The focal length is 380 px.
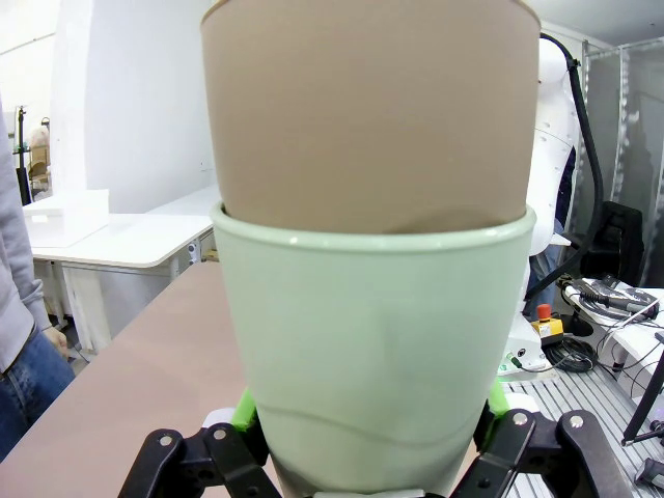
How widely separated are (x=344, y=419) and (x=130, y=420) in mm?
464

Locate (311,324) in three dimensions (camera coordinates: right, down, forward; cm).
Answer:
(-0.4, 1.3, 7.2)

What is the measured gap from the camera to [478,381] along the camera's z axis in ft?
0.28

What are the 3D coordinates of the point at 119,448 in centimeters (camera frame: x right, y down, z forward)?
(-25.8, 23.3, 36.5)

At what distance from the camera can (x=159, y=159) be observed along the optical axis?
7.888 ft

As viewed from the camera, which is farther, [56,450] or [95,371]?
[95,371]

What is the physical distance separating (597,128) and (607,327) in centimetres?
346.2

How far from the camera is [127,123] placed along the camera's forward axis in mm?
1913

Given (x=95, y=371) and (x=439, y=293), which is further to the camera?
(x=95, y=371)

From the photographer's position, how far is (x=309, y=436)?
0.09 meters

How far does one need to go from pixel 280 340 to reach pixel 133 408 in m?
0.48

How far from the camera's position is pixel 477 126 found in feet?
0.20

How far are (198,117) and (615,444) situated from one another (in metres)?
3.41

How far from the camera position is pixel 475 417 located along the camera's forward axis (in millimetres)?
92

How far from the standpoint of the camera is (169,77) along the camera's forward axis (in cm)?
233.2

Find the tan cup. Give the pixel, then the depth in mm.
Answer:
(363, 115), 60 mm

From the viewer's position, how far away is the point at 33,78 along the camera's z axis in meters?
2.03
